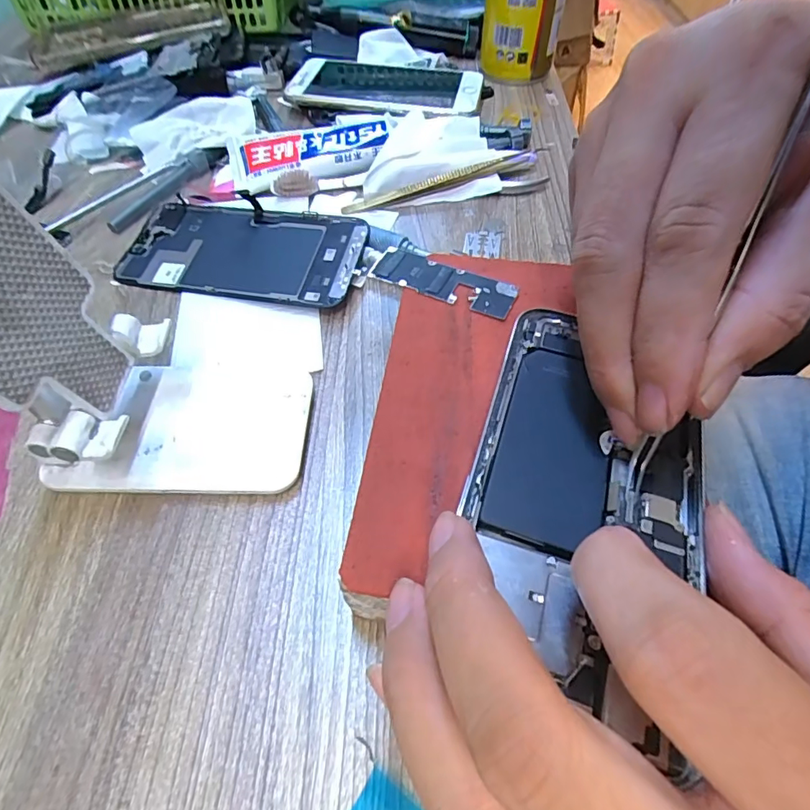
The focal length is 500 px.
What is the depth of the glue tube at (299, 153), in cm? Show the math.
Opposite edges: (229, 163), (388, 136)
Actual span ≈ 10.9 cm
Apparent span = √((388 − 229)² + (163 − 136)²) = 161 px
Depth = focal length × actual span / apparent span = 500 × 10.9 / 161 = 33.9 cm
